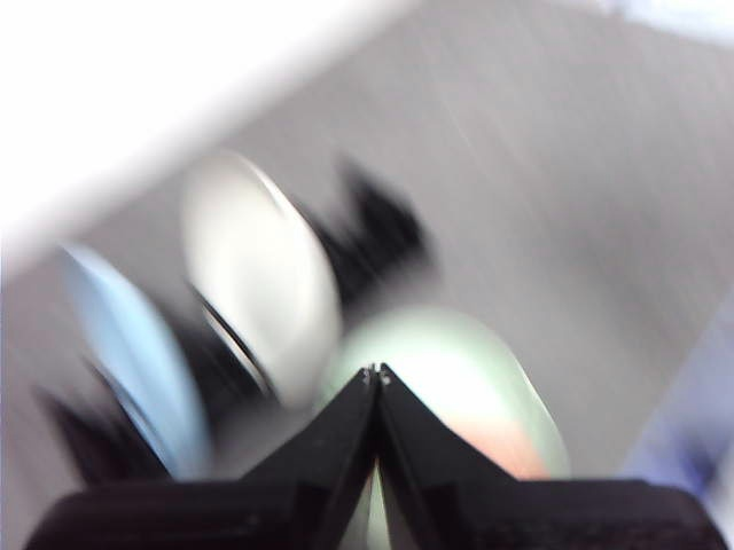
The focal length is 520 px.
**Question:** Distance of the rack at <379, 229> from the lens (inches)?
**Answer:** The rack at <379, 229> sits about 24.4 in away.

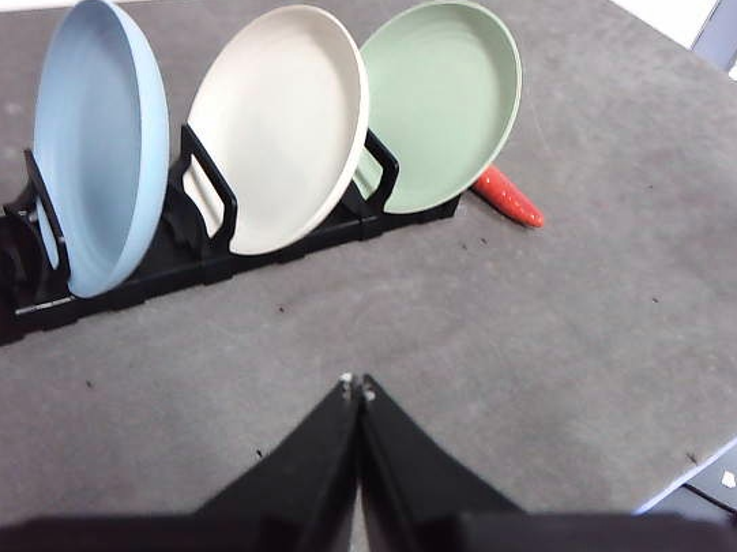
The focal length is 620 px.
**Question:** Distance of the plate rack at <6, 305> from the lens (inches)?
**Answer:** The plate rack at <6, 305> sits about 16.1 in away.

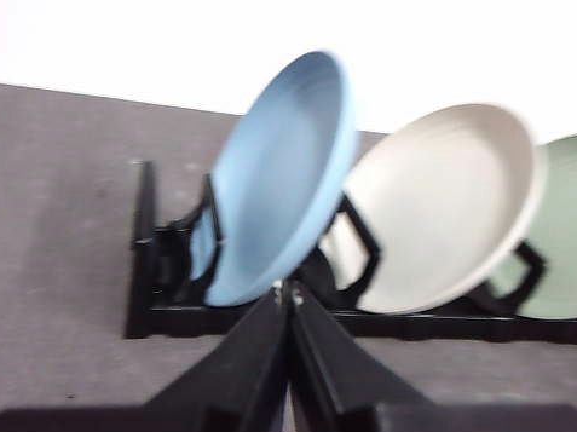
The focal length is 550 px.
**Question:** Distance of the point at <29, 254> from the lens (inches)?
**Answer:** The point at <29, 254> sits about 16.8 in away.

